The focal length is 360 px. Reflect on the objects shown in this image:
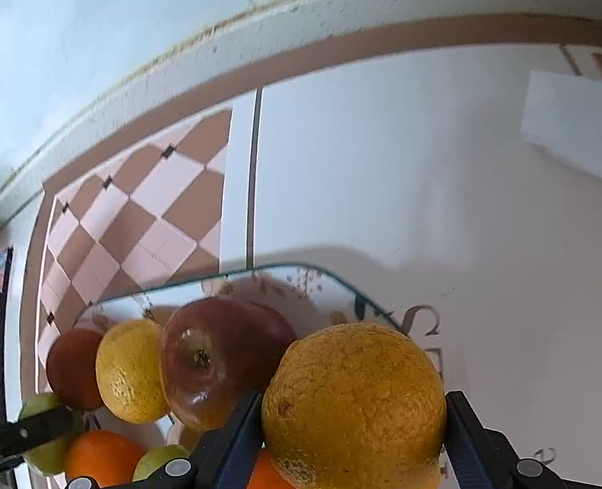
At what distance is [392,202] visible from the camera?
0.186 meters

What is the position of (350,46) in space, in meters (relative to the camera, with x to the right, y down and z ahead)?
(0.031, -0.149, 0.236)

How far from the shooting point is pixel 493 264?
0.155 meters

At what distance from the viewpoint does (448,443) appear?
8.5 cm

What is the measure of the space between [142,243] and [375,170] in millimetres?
177

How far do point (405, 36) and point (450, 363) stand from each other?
223 millimetres

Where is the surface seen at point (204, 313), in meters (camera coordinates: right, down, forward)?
(-0.039, 0.027, 0.137)

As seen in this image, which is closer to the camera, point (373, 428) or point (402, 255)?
point (373, 428)

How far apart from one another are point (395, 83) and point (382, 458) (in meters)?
0.213

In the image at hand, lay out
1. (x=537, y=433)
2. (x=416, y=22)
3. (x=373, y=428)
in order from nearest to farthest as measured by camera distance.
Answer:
1. (x=373, y=428)
2. (x=537, y=433)
3. (x=416, y=22)

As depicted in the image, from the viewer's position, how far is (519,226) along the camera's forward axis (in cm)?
15.5

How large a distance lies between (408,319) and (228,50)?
24.3cm

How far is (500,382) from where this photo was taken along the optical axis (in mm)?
137

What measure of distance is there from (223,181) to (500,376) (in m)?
0.204

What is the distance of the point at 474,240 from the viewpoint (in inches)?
6.40

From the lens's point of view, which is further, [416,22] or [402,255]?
[416,22]

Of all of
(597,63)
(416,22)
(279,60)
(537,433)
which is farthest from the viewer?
(279,60)

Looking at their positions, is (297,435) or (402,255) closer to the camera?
(297,435)

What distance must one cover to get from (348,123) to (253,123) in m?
0.071

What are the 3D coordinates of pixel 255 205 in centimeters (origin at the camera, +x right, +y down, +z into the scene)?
(-2.9, -2.5, 22.1)

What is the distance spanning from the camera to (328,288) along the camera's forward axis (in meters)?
0.157

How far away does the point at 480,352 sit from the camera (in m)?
0.145

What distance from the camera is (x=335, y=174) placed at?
205 mm
